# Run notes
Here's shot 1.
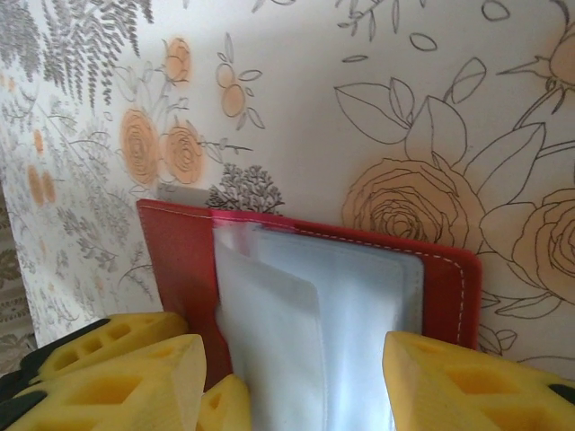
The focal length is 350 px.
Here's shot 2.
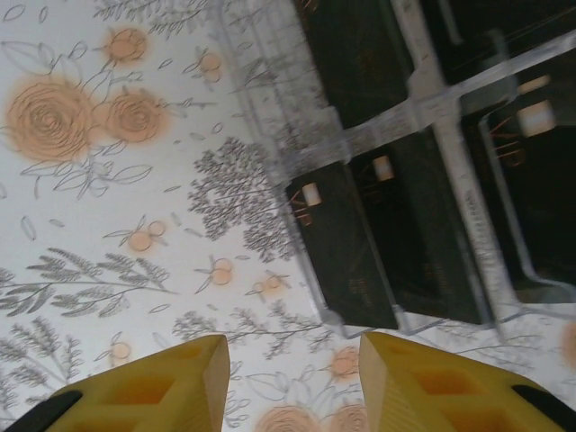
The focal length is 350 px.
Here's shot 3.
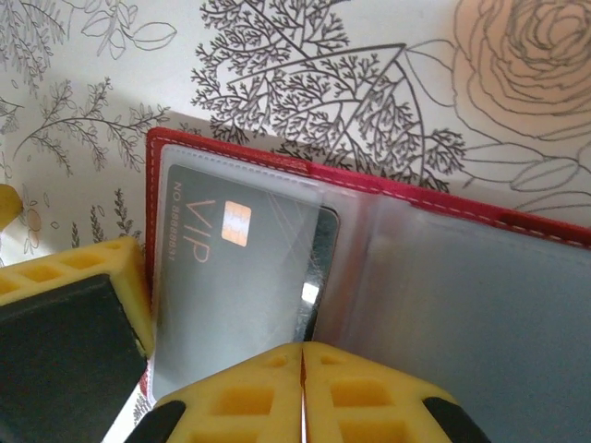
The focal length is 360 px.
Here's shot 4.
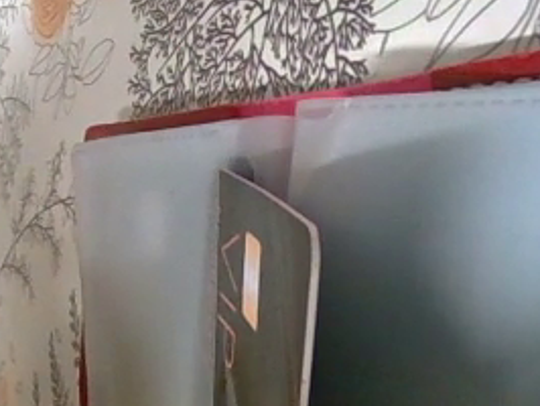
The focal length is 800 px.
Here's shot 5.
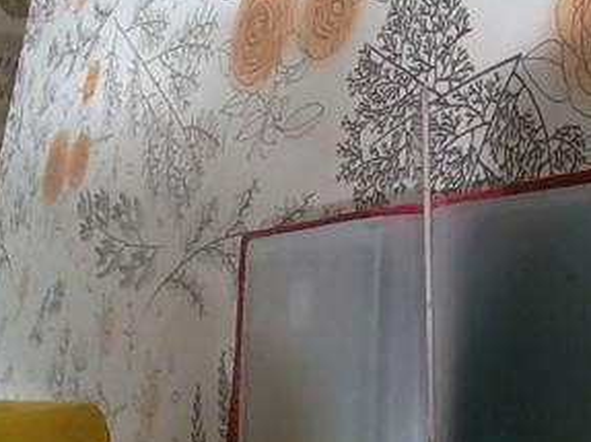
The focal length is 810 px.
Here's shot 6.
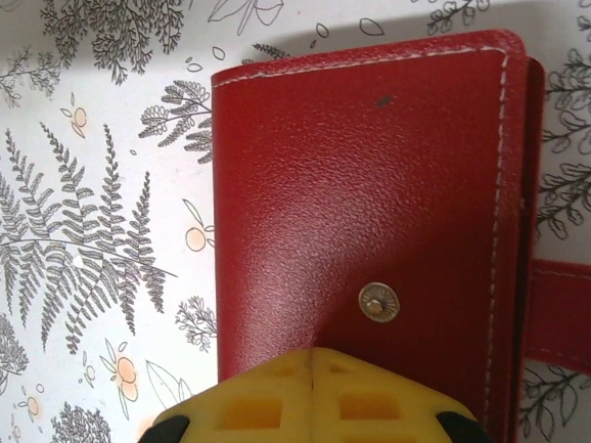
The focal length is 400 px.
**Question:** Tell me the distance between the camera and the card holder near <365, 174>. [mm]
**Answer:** approx. 80 mm

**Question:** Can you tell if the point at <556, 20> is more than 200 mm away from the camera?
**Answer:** no

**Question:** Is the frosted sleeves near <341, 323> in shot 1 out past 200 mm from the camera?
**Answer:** no

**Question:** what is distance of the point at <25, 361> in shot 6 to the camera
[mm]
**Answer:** approx. 198 mm

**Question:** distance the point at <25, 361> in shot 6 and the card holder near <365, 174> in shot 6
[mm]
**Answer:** approx. 204 mm

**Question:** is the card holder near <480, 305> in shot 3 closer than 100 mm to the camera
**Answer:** yes

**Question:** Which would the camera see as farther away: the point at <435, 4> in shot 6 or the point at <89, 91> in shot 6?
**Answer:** the point at <89, 91> in shot 6

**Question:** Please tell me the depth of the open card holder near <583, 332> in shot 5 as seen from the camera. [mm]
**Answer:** approx. 110 mm

